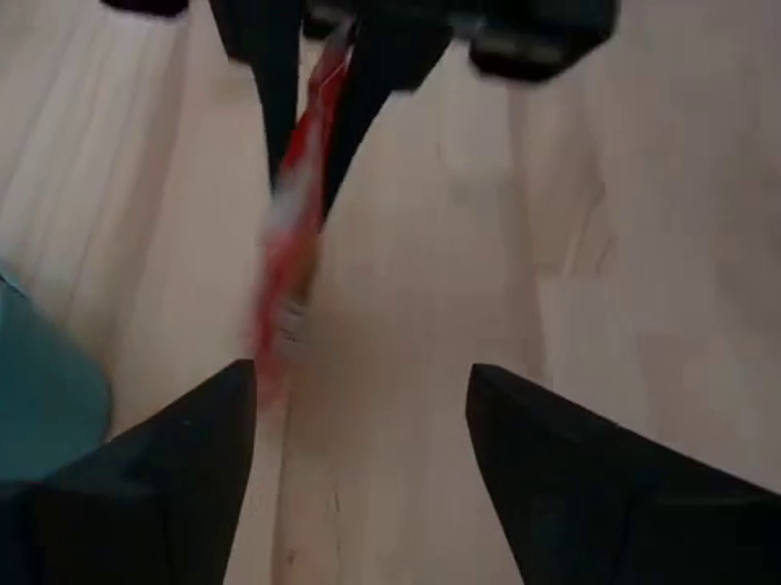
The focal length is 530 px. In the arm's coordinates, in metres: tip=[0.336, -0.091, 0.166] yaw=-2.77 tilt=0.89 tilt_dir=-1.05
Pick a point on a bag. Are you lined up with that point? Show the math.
Bag: pixel (295, 213)
Going straight down, the gripper lands at: (412, 513)
Gap right in the picture ≈ -0.023 m
Gap up in the picture ≈ 0.066 m
Picture right, in the arm's axes = (cos(yaw), sin(yaw)) = (cos(-2.77), sin(-2.77)) = (-0.932, -0.363)
Picture up, in the arm's axes = (-sin(yaw), cos(yaw)) = (0.363, -0.932)
Move = gap right × picture right + gap up × picture up = -0.023 × (-0.932, -0.363) + 0.066 × (0.363, -0.932) = (0.045, -0.053) m
Goal = tip + move = (0.336, -0.091) + (0.045, -0.053) = (0.381, -0.144) m
Length of the move = √(0.045² + (-0.053)²) = 0.070 m
Lined up (within 0.02 m)? 0.070 ≥ 0.02, so no
